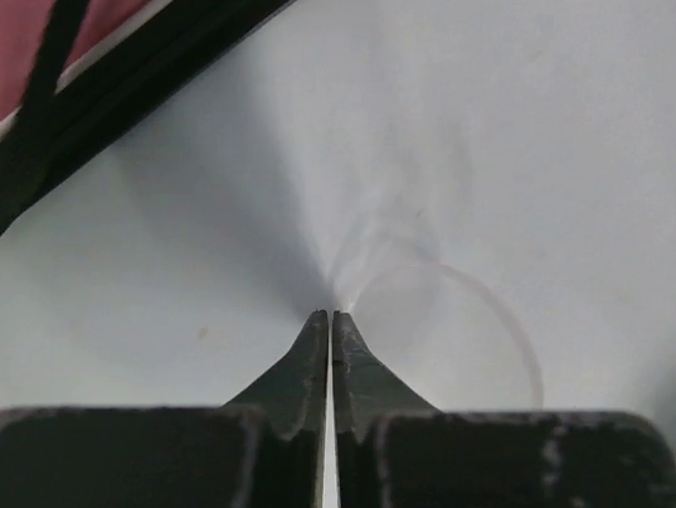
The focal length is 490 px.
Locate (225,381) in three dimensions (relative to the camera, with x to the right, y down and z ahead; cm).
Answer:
(-3.7, 4.2, 15.9)

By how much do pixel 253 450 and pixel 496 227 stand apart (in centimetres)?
12.6

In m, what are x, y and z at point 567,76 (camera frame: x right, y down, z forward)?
(0.062, -0.048, 0.135)

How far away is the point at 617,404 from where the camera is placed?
16.7cm

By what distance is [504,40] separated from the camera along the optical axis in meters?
0.131

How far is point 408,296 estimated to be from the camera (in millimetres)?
153

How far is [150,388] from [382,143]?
0.352ft

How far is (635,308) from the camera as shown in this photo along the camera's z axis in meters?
0.157

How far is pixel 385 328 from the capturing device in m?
0.156

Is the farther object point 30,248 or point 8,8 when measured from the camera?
point 30,248

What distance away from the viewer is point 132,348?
15.5 cm

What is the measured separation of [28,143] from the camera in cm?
12.1

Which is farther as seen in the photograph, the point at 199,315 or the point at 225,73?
the point at 199,315

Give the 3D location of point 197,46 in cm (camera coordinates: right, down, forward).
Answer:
(-3.5, -5.2, 12.4)

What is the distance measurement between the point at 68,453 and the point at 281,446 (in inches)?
0.65

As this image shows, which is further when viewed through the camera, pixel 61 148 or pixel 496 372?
pixel 496 372

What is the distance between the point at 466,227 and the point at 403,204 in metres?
0.020

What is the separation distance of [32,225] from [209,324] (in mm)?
58

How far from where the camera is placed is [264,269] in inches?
5.84

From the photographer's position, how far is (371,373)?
9.7 cm

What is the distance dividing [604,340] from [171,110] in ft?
0.495
